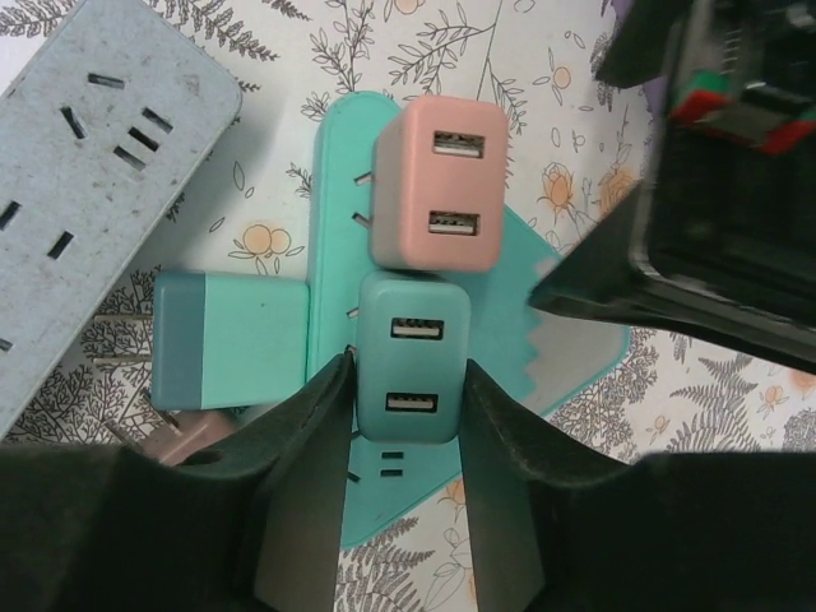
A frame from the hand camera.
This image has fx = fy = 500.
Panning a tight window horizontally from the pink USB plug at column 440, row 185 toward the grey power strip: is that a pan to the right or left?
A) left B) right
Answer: A
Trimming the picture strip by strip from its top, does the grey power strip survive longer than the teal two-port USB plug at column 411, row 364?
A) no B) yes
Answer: A
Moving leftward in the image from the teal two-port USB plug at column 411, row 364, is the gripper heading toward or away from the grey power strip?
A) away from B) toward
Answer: B
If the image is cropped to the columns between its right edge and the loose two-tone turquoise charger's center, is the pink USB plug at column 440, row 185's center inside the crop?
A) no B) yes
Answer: B
